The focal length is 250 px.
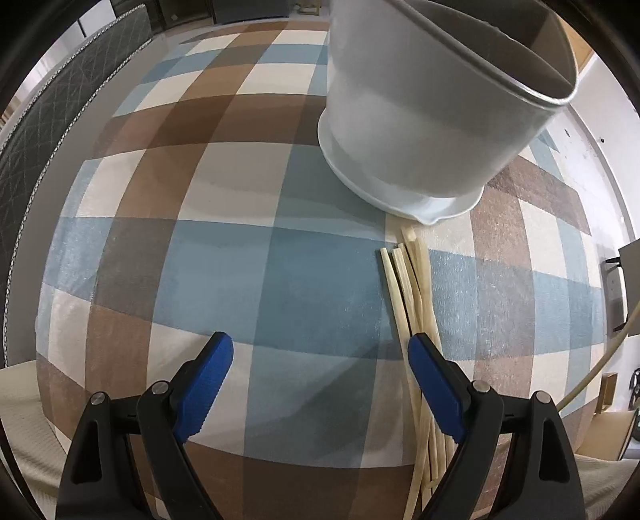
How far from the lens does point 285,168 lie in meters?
0.144

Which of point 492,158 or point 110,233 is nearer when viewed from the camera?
point 492,158

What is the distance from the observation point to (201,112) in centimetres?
15.8

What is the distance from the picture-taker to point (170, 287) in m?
0.122

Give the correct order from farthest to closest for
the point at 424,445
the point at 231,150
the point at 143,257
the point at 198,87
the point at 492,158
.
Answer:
the point at 198,87 → the point at 231,150 → the point at 143,257 → the point at 424,445 → the point at 492,158

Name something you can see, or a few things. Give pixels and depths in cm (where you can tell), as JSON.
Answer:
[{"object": "held chopstick", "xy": [600, 365]}, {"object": "white utensil holder", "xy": [432, 116], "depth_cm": 6.4}, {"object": "dark quilted bed", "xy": [43, 119]}, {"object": "checked cloth", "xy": [248, 272], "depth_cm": 12.6}]

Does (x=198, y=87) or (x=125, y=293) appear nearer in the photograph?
(x=125, y=293)

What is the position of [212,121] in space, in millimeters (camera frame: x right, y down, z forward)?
(-84, -120, 155)

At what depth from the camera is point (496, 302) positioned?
12.8cm

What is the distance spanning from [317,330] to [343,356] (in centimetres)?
1.9

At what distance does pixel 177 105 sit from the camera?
16.2cm

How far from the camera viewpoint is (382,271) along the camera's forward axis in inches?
5.11

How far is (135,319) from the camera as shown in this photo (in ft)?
0.378

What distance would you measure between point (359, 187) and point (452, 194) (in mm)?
48

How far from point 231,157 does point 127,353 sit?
143 mm

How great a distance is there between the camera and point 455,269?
13.2 centimetres

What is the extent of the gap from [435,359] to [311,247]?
8.3 centimetres

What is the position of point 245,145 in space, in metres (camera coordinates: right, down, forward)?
(-0.051, -0.087, 0.148)
